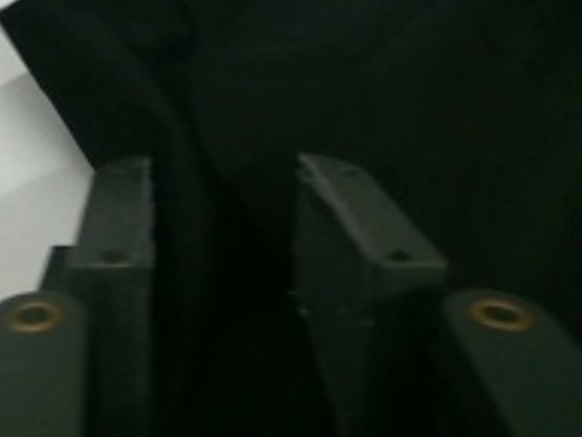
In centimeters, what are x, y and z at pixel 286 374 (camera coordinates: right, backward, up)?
(-0.1, -9.5, -2.2)

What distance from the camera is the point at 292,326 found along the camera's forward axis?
0.320 ft

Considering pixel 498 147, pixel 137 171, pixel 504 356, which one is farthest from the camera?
pixel 498 147

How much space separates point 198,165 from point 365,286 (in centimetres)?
3.8

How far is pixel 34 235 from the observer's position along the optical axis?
0.349 ft

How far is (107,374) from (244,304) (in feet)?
0.095

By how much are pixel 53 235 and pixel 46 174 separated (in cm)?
1.1

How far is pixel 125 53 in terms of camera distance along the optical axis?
0.107m

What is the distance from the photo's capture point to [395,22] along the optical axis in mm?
135

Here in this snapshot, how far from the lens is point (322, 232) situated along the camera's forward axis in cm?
8.9

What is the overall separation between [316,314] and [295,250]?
1.3 cm

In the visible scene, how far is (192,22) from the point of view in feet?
0.388

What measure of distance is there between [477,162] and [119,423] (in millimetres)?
78

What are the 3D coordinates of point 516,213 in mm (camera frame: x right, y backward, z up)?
(36, -117, 1)

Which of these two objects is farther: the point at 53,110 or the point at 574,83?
the point at 574,83

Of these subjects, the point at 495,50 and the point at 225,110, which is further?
the point at 495,50

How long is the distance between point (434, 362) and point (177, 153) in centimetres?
4.9

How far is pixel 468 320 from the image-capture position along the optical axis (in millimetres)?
70

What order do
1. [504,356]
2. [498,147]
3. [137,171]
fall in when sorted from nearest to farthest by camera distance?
[504,356], [137,171], [498,147]

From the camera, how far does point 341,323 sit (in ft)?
0.271

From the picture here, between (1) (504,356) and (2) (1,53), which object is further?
(2) (1,53)

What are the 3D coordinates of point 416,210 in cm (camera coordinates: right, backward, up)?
(2.0, -11.2, 0.1)

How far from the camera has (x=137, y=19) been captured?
113 millimetres
